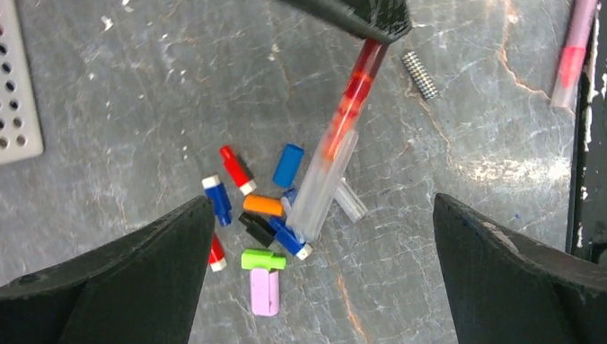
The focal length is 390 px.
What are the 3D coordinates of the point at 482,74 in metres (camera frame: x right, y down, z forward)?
(0.123, -0.067, 0.256)

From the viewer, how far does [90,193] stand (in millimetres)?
355

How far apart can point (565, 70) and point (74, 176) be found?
0.397 metres

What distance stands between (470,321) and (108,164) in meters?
0.323

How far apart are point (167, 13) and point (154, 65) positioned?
0.041m

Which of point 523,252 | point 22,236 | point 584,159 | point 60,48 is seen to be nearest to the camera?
point 523,252

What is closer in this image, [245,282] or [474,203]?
[474,203]

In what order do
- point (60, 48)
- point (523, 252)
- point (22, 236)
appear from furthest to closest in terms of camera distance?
point (22, 236)
point (60, 48)
point (523, 252)

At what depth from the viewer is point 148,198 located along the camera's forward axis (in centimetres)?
34.2

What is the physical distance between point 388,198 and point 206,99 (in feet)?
0.528

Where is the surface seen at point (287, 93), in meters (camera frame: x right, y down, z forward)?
(-0.011, -0.059, 0.293)

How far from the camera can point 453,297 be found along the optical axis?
0.124m

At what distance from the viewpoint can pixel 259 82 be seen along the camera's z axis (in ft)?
0.972

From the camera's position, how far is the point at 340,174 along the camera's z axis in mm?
149

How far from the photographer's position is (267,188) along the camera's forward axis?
12.32 inches

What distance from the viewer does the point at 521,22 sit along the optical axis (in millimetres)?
244

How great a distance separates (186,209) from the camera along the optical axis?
130 millimetres

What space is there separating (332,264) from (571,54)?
0.225 metres

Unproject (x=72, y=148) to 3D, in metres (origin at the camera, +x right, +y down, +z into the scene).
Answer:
(-0.202, -0.021, 0.350)

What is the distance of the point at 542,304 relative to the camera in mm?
72

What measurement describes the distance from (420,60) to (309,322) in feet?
0.746

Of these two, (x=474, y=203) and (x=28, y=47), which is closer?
(x=474, y=203)

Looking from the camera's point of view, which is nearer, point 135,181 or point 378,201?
point 378,201
